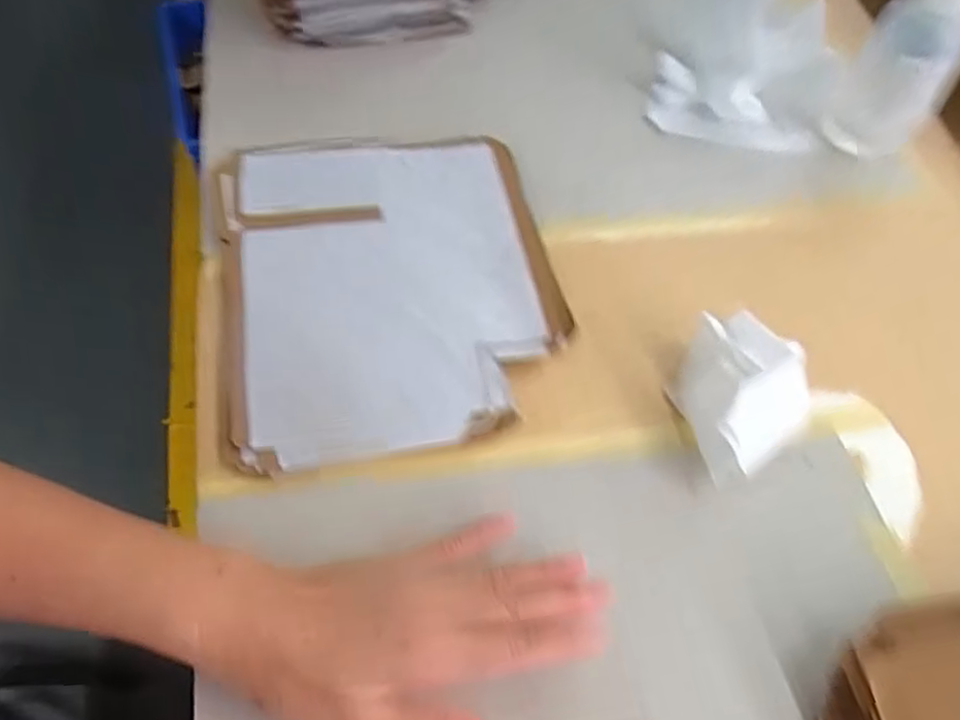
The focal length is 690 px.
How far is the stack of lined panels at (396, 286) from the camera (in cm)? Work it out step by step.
Edges: (225, 311), (571, 313)
True size ≈ 22.2 cm
Apparent size = √((571 - 225)² + (313 - 311)²) = 346 px
Depth = focal length · true size / apparent size = 690 · 22.2 / 346 = 44.3 cm
